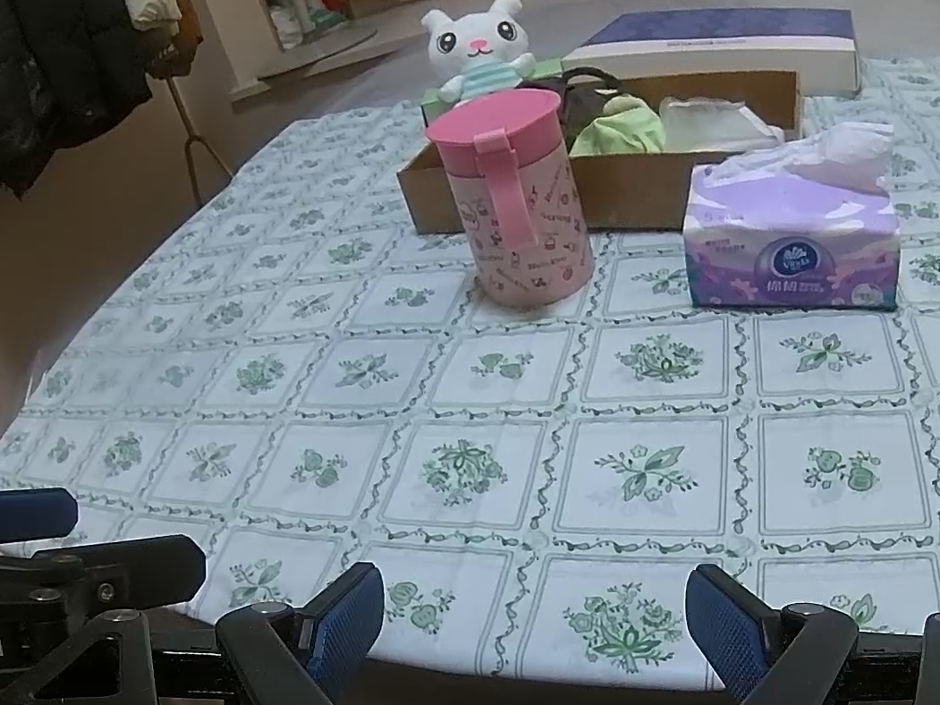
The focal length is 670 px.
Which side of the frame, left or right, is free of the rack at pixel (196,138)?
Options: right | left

right

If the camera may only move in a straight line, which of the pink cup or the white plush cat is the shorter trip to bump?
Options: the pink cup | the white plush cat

the pink cup

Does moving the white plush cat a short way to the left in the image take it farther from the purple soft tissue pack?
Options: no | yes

yes

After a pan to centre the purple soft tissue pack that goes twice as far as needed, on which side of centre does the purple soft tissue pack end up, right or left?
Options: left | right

left

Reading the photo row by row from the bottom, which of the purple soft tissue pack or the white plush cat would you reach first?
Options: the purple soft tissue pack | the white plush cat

the purple soft tissue pack

